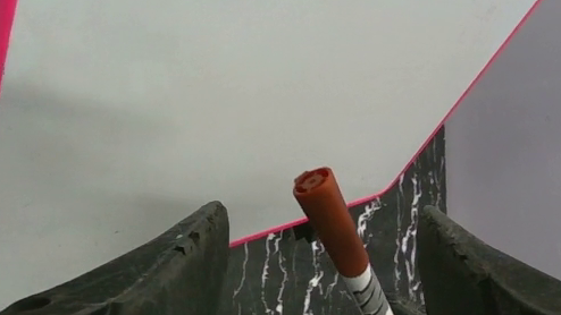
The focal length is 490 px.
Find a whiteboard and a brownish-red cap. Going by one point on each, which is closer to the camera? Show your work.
Whiteboard: at (265, 23), depth ≈ 22.4 cm
Brownish-red cap: at (318, 195), depth ≈ 13.2 cm
Compare the depths: 13.2 < 22.4
Closer: brownish-red cap
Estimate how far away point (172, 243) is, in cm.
10.7
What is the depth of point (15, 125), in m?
0.176
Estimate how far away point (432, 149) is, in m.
0.760
